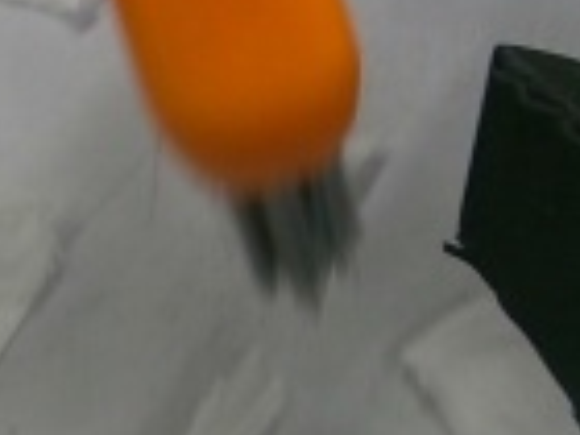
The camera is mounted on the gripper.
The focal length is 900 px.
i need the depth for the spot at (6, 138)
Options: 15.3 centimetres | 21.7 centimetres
21.7 centimetres
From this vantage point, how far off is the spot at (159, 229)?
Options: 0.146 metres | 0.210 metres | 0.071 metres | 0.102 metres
0.210 metres
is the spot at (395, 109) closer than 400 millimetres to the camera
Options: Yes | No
Yes
